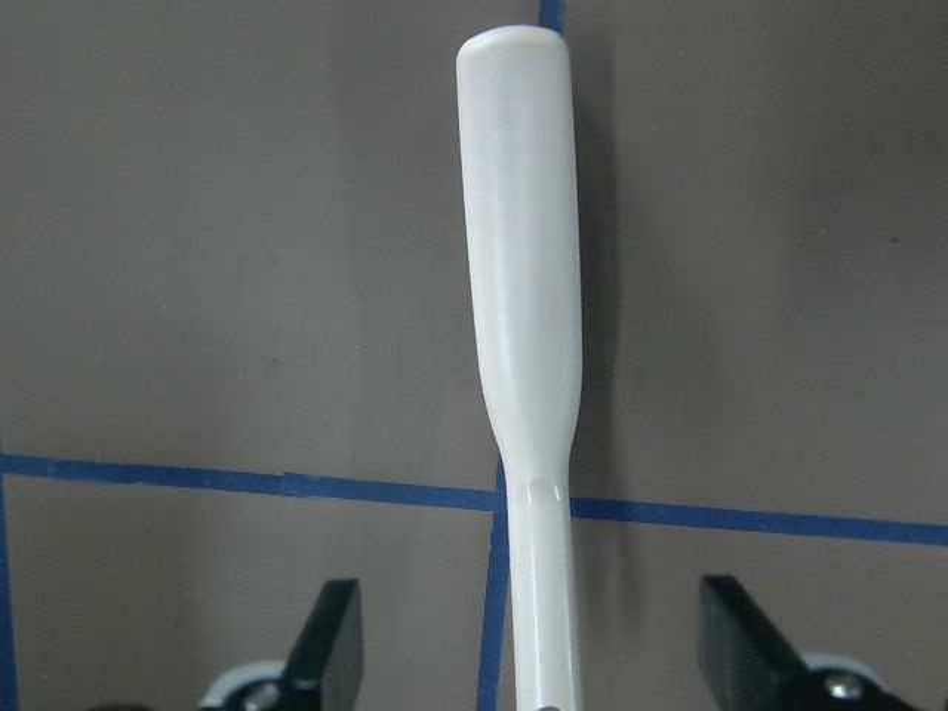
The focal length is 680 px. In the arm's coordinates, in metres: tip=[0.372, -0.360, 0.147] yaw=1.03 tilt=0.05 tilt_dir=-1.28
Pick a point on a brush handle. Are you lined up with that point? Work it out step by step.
Brush handle: at (514, 97)
Spot straight below the gripper: (519, 484)
Gap right in the image ≈ 0.000 m
Gap up in the image ≈ 0.135 m
Image right, in the arm's axes = (cos(yaw), sin(yaw)) = (cos(1.03), sin(1.03)) = (0.515, 0.857)
Image up, in the arm's axes = (-sin(yaw), cos(yaw)) = (-0.857, 0.515)
Move = gap right · image right + gap up · image up = 0.000 · (0.515, 0.857) + 0.135 · (-0.857, 0.515) = (-0.116, 0.070) m
Target = tip + move = (0.372, -0.360) + (-0.116, 0.070) = (0.256, -0.290) m
Distance to move = √((-0.116)² + 0.070²) = 0.135 m
Lined up (within 0.02 m)? 0.135 ≥ 0.02, so no
